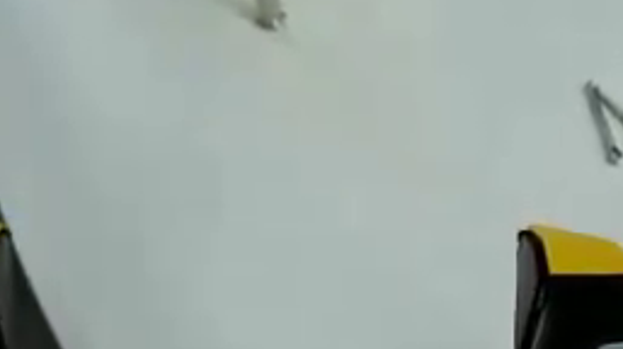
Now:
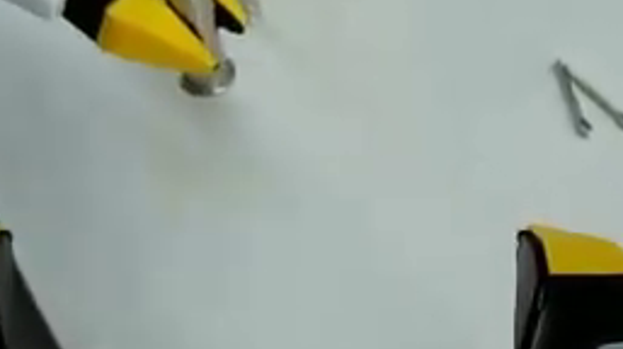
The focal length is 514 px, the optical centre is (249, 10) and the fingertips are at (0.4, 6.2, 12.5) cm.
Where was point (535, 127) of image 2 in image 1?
[564, 151]
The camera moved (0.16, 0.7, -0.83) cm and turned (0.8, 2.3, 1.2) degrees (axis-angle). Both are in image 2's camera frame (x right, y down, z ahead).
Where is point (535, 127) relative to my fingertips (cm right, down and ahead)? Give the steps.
Same point in image 1: (564, 151)
Lens distortion: too large to triangulate
Estimated depth ≈ 20.9 cm
Right of the camera ≈ 13.4 cm
Down from the camera ≈ 5.5 cm
Offset = (right, down, depth) - fingertips = (13.4, 5.5, 20.9) - (0.4, 6.2, 12.5) = (13.0, -0.7, 8.4) cm
If I closed now, would that point be between the fingertips? no
